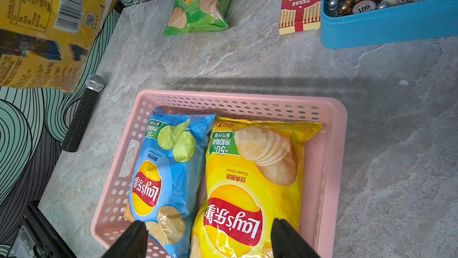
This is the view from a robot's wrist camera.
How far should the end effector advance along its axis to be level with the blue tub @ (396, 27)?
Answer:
7.8 inches
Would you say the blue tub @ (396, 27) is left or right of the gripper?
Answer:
right
